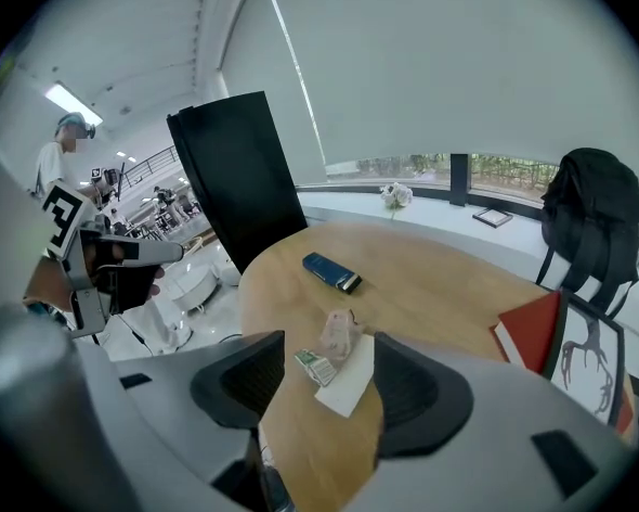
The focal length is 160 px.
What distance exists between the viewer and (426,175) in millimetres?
746

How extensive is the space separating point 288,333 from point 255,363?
23.3 cm

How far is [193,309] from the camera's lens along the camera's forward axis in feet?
3.825

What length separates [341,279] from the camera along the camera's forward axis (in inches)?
12.63

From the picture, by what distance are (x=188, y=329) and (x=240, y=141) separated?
1234 mm

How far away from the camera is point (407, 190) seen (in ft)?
2.293

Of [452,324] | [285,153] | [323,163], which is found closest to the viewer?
[452,324]

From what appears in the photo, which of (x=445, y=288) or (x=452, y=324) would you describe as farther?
(x=445, y=288)

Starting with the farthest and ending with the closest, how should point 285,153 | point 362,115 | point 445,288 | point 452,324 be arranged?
1. point 285,153
2. point 362,115
3. point 445,288
4. point 452,324

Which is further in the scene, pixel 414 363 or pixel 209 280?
pixel 209 280

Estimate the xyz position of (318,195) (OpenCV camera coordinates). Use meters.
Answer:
(-0.007, -0.507, 1.334)

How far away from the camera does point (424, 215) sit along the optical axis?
23.94 inches

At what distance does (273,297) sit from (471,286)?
411 mm

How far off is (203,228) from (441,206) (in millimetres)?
3901

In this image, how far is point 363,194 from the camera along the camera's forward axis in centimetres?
103.8

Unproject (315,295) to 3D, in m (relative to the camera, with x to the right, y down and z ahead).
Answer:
(-0.008, 0.083, 0.339)

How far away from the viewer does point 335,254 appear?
1.464 feet

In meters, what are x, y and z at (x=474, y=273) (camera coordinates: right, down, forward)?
(0.305, 0.036, 0.247)

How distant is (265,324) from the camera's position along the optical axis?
12.10 inches

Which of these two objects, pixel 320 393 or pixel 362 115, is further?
pixel 362 115

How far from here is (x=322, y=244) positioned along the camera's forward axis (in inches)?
20.11

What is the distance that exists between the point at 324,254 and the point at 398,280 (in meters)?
0.217

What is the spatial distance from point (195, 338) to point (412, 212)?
1482mm
